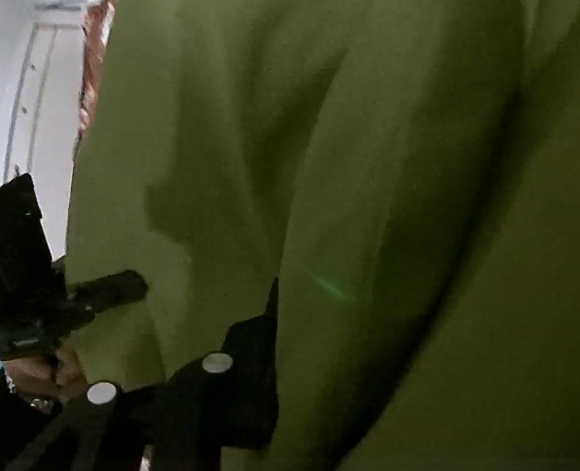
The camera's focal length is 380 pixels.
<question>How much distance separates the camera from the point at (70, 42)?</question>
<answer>Roughly 39.7 inches.</answer>
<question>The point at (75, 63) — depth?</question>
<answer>Around 40.4 inches.</answer>
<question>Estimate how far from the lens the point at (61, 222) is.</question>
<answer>I'd say 41.4 inches.</answer>
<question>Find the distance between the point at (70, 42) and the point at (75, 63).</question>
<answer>My estimate is 3.3 inches.</answer>
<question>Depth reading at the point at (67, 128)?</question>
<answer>Its depth is about 40.8 inches.</answer>
